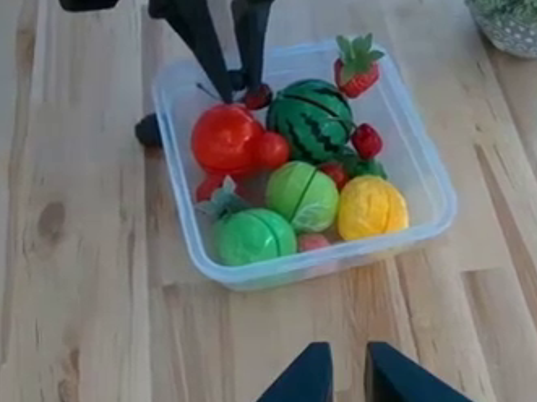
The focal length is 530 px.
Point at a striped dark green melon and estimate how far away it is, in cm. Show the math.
Pixel: (312, 115)
Edge pixels: (286, 88), (338, 152)
Apparent size = sqrt((338 - 286)**2 + (152 - 88)**2) = 82 px
Physical size ~ 6.1 cm
Distance = focal length * physical size / apparent size = 530 * 6.1 / 82 = 39.4 cm
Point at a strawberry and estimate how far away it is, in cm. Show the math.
Pixel: (357, 59)
Edge pixels: (359, 38), (359, 94)
Apparent size = 94 - 38 = 56 px
Physical size ~ 4.0 cm
Distance = focal length * physical size / apparent size = 530 * 4.0 / 56 = 37.9 cm
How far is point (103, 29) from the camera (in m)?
0.492
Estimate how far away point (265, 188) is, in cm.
39.7
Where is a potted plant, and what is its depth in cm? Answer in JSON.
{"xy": [534, 13], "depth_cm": 43.5}
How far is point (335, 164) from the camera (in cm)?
39.0
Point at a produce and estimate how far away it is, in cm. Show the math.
Pixel: (300, 188)
Edge pixels: (274, 173), (332, 219)
Apparent size = sqrt((332 - 274)**2 + (219 - 173)**2) = 74 px
Physical size ~ 5.3 cm
Distance = focal length * physical size / apparent size = 530 * 5.3 / 74 = 38.0 cm
